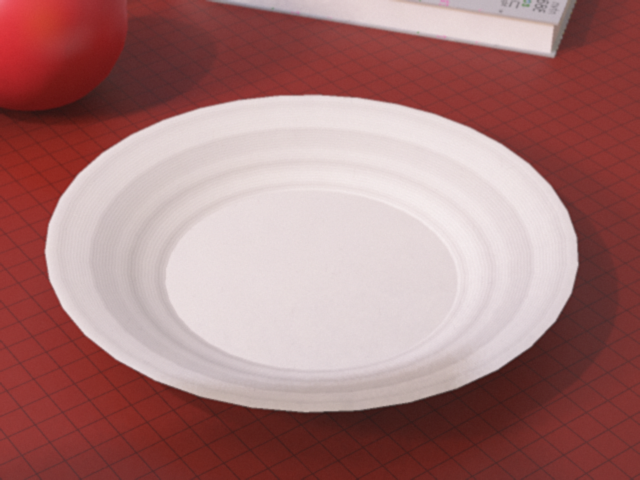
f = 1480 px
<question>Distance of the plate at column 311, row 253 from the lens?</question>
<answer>around 49.7 centimeters</answer>
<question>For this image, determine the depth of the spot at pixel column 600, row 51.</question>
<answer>around 62.1 centimeters</answer>
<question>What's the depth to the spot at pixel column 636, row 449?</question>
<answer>around 43.0 centimeters</answer>
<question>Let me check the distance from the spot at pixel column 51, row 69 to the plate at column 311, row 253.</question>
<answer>around 12.4 centimeters</answer>
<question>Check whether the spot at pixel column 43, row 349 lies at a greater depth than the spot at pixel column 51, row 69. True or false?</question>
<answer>false</answer>
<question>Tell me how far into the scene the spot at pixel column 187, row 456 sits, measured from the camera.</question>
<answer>around 42.5 centimeters</answer>
